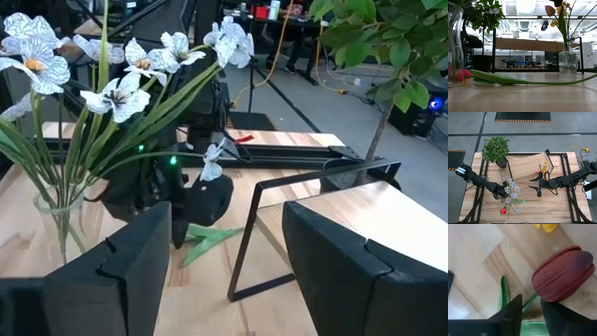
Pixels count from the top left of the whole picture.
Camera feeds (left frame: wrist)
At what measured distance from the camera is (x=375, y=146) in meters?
0.455

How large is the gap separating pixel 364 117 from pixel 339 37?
11.236ft

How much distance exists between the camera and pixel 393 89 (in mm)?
353

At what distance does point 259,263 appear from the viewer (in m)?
0.438

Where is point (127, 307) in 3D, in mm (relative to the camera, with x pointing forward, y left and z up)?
(59, 19, -28)

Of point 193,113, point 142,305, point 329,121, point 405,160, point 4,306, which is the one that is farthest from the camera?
point 329,121

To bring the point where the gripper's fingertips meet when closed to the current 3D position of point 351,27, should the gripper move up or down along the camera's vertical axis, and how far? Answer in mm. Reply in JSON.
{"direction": "up", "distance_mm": 173}

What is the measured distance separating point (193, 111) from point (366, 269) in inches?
20.17

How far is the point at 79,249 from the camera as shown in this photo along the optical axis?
0.312 meters

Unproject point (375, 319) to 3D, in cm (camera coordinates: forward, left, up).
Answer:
(6.3, -3.0, -3.1)

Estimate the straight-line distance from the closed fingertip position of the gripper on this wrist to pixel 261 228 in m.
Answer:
0.196

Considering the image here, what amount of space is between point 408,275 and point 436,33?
33.7 centimetres

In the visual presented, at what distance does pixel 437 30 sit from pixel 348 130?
9.701 ft

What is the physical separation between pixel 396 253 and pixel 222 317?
0.331 meters

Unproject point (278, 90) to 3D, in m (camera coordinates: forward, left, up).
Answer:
(3.803, -0.668, 0.964)

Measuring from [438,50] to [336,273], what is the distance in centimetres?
32.9

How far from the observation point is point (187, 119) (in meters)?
0.578

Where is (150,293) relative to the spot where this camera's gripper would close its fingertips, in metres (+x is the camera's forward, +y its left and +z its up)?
(-0.034, 0.023, -0.014)

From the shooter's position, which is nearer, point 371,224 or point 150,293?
point 150,293

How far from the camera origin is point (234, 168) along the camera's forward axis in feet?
2.100

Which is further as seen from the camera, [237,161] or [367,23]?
[237,161]

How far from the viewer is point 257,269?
429 mm

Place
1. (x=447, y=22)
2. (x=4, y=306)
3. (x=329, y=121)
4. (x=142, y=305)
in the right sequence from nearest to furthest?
(x=4, y=306)
(x=142, y=305)
(x=447, y=22)
(x=329, y=121)

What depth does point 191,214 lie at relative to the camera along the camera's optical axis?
1.153 ft

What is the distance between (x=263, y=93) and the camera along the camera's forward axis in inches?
142.32

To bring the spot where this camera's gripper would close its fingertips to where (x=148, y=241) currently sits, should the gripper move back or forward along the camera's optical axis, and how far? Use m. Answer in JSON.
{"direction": "back", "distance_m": 0.036}

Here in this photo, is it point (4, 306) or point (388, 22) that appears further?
point (388, 22)
